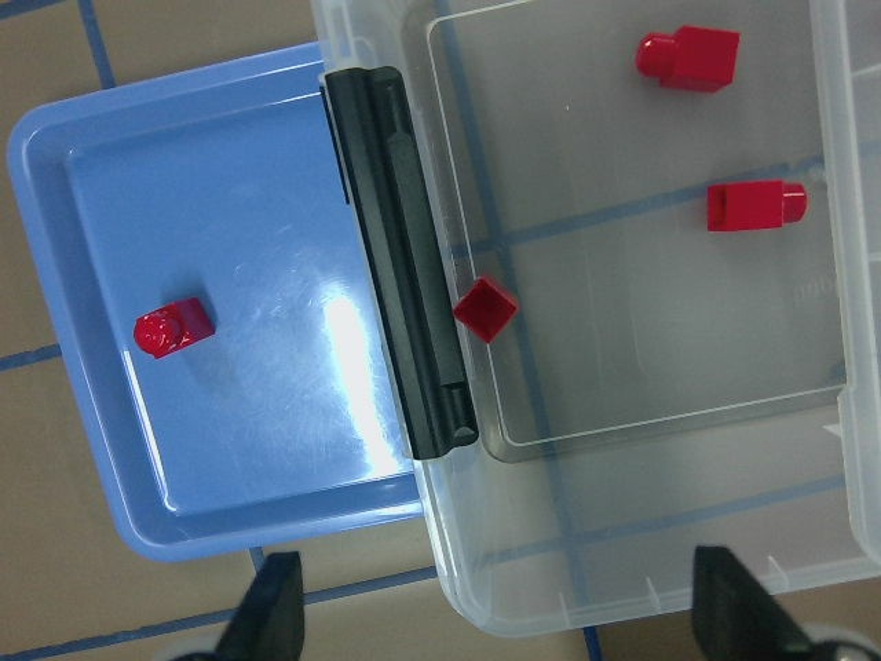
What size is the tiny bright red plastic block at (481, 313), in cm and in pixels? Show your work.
Physical span: about 3.4 cm
Edge pixels: (469, 329), (503, 288)
Span in pixels = sqrt((503 - 469)^2 + (329 - 288)^2) = 53 px
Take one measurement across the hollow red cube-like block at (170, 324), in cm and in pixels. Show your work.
Physical span: about 2.9 cm
Edge pixels: (163, 308), (181, 348)
Span in pixels = sqrt((181 - 163)^2 + (348 - 308)^2) = 44 px
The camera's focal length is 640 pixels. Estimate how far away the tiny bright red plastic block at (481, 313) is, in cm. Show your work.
Distance from the camera = focal length * physical span / span in pixels = 640 * 3.4 / 53 = 41.1 cm
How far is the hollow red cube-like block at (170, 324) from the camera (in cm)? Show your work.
Distance from the camera = focal length * physical span / span in pixels = 640 * 2.9 / 44 = 42.2 cm
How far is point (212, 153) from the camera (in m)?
0.450
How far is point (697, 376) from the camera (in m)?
0.461
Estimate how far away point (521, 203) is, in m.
0.448
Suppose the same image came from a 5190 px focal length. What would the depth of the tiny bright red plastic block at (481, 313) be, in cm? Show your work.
Distance from the camera = focal length * physical span / span in pixels = 5190 * 3.4 / 53 = 332.9 cm
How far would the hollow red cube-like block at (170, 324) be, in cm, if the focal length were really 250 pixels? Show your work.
Distance from the camera = focal length * physical span / span in pixels = 250 * 2.9 / 44 = 16.5 cm
